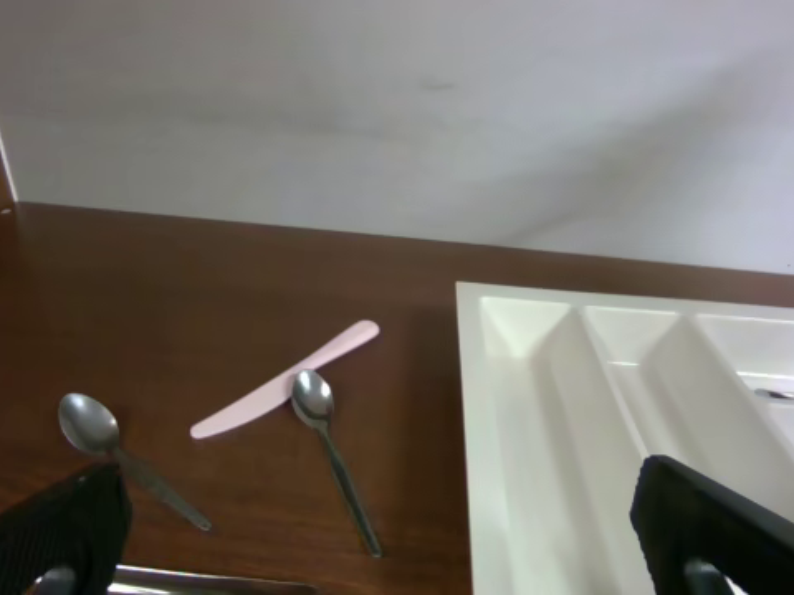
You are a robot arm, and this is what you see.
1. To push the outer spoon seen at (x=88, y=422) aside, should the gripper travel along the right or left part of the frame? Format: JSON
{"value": "left"}
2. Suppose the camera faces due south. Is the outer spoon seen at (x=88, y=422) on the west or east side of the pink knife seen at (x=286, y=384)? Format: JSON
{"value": "east"}
